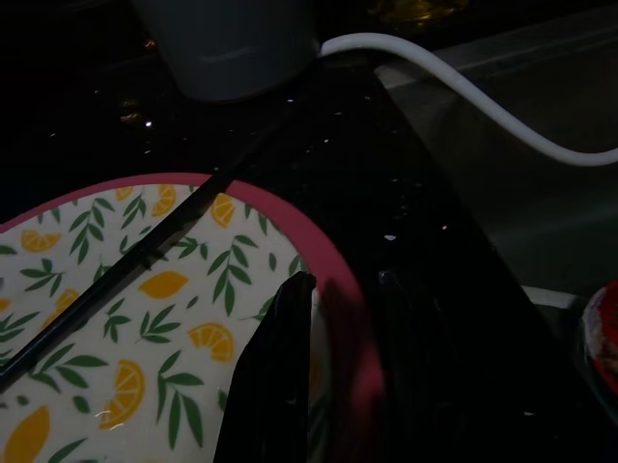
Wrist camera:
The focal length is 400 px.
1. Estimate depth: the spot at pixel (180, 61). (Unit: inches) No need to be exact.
I'd say 10 in.
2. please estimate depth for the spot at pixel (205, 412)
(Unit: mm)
127 mm or so.
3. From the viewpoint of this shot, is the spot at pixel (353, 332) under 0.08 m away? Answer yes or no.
no
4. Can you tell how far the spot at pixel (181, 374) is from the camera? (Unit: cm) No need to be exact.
About 14 cm.
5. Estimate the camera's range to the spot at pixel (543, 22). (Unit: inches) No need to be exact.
That's 12 in.
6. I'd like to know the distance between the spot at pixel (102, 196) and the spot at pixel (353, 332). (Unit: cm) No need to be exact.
Estimated: 15 cm.
